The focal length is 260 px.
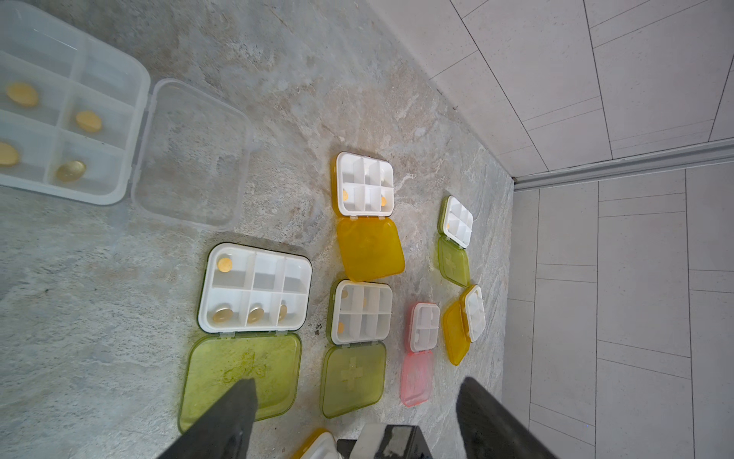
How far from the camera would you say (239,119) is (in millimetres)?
222

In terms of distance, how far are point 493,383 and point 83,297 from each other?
719 mm

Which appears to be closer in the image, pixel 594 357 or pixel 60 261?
pixel 60 261

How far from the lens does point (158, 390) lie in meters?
0.183

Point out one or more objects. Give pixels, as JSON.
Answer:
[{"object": "clear pillbox", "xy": [67, 107]}]

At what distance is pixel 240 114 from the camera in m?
0.222

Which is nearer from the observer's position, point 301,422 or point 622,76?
point 301,422

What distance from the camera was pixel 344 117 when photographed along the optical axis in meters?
0.300

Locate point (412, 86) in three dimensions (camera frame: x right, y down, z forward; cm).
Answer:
(8.5, -22.0, 38.9)

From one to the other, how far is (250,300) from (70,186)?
13.1 cm

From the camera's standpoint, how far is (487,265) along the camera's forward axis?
1.901ft

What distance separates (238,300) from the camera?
0.215m

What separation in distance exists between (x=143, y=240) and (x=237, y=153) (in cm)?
9.4

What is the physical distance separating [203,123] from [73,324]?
0.498 ft

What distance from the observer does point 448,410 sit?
0.455 metres

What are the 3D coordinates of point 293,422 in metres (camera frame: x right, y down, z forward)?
(-0.062, 0.168, 0.253)

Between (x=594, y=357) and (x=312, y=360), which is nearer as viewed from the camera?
(x=312, y=360)

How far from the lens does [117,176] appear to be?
0.169 m
